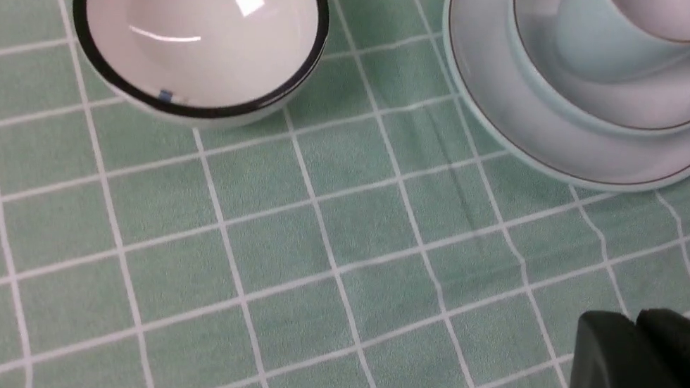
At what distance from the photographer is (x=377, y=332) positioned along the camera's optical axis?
1.036ft

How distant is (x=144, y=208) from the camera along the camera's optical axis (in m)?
0.32

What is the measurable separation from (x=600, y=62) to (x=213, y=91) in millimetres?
196

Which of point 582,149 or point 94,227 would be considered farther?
point 582,149

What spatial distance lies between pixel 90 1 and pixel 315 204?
0.456ft

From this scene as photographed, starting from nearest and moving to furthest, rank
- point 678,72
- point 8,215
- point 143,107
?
point 143,107 < point 8,215 < point 678,72

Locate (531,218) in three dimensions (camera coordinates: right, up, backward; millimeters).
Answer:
(102, -14, -345)

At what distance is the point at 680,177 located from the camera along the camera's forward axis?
344 mm

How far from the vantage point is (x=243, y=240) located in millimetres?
320

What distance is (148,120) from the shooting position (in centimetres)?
33.2

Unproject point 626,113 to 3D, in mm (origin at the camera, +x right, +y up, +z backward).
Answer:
(156, 45, -346)

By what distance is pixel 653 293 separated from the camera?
342 mm

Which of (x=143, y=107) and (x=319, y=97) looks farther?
(x=319, y=97)

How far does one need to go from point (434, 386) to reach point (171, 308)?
0.435 feet

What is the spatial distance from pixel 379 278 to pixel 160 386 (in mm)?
114

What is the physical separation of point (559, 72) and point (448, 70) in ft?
0.20

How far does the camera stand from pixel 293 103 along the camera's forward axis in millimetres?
345

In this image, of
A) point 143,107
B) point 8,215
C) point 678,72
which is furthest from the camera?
point 678,72

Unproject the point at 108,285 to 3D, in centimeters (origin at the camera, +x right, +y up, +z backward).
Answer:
(-11.1, -4.3, -30.6)

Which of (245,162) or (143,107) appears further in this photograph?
(245,162)

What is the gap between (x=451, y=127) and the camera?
1.161ft

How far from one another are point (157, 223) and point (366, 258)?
0.10 m

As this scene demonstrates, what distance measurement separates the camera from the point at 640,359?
0.309 ft
